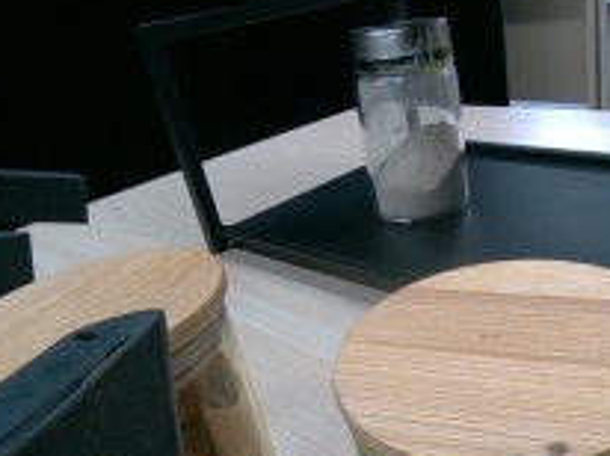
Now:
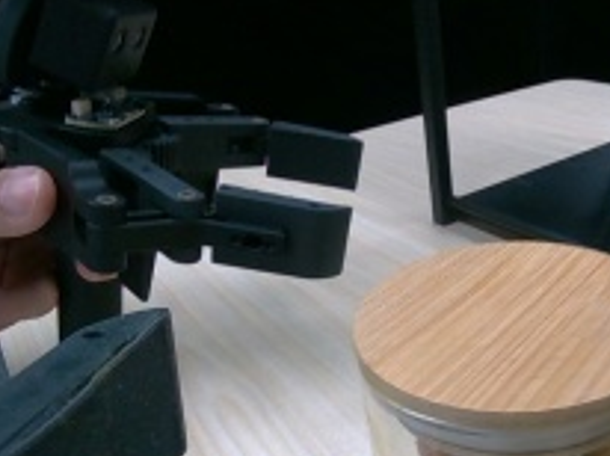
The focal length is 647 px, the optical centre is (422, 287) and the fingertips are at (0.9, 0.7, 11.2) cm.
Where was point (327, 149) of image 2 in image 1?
[48, 188]
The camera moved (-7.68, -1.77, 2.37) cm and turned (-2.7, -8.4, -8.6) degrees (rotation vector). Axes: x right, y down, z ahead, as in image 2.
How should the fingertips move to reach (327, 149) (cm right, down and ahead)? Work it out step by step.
In image 1: (48, 188)
Lens distortion: small
With the camera's turn undone = (48, 188) rotated by (2.7, 8.4, 8.6) degrees = (182, 119)
Shift in x = 182 - 327 = -145 px
Pixels from centre = 182 - 422 = -240 px
Depth = (focal length * move right - pixels from centre * move ahead) / shift = (647 * (-7.68) - (-240) * 2.37) / (-145) = (-4968.96 - (-568.8)) / (-145) = -4400.16 / (-145) = 30.3 cm
Right of the camera = (x - centre x) * depth / focal length = (327 - 422) * 30.3 / 647 = -4.4 cm
Down from the camera = (y - centre y) * depth / focal length = (149 - 287) * 30.3 / 647 = -6.5 cm
Offset = (right, down, depth) - fingertips = (-4.4, -6.5, 30.3) - (0.9, 0.7, 11.2) = (-5.3, -7.2, 19.1) cm
Between the fingers? no
